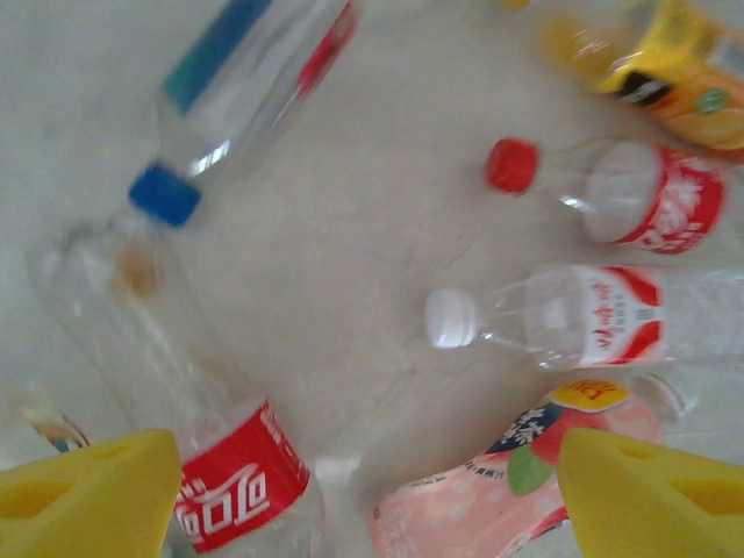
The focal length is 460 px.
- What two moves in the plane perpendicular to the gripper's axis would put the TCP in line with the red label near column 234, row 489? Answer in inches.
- The gripper should go 2.4 in to the left and 4.0 in down.
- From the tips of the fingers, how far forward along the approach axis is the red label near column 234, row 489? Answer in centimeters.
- Roughly 7.5 cm ahead of the tips.
